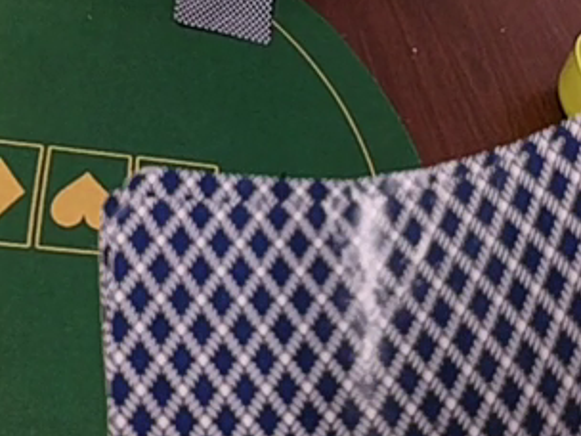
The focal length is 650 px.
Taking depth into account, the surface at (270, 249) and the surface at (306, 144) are 30.2 cm apart.
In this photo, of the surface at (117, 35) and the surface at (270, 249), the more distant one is the surface at (117, 35).
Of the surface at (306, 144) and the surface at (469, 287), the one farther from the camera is the surface at (306, 144).
